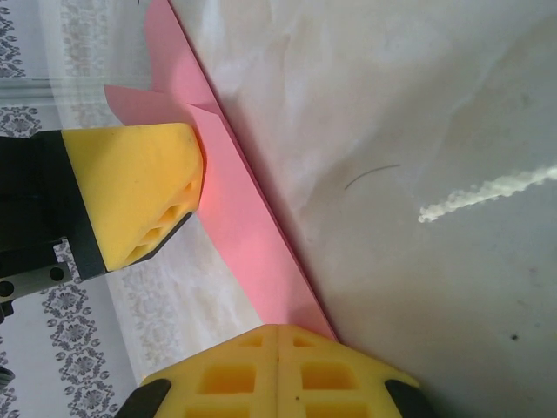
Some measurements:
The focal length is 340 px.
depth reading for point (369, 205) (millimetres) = 66
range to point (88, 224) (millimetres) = 120
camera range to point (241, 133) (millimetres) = 99
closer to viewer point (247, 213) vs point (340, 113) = point (340, 113)
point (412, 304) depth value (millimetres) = 62
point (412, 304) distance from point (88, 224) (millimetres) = 109
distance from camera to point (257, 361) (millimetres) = 70
